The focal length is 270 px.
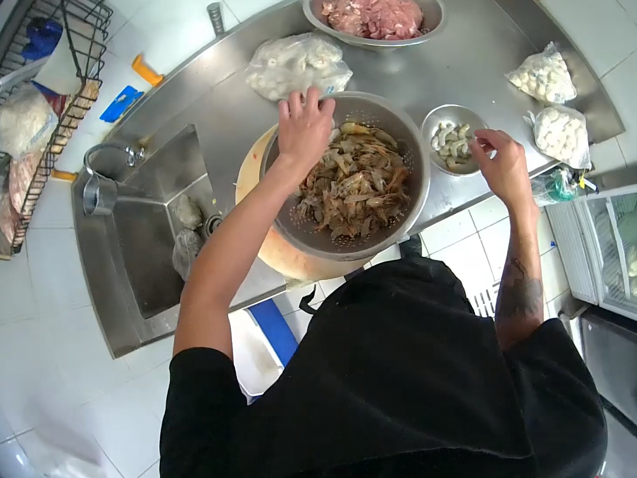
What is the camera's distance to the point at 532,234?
0.963 ft

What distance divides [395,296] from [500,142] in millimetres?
265

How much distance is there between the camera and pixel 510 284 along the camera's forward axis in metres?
0.331

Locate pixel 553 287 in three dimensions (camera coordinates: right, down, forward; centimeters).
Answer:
(141.5, 30.3, 117.2)

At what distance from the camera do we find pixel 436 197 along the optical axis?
1.993 feet

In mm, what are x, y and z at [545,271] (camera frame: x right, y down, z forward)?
(1337, 199, 1188)

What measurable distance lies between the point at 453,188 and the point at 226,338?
58.9 centimetres

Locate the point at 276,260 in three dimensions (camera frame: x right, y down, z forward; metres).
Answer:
(-0.089, 0.044, 0.568)

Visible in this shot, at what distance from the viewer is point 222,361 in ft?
0.883

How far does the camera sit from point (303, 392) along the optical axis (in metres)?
0.255

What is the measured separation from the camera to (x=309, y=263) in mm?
554

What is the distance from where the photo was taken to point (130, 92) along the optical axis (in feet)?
1.940

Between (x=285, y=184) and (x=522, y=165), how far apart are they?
350mm

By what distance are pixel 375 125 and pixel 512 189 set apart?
274 millimetres

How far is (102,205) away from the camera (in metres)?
0.795

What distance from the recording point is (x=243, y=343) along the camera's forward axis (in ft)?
5.929
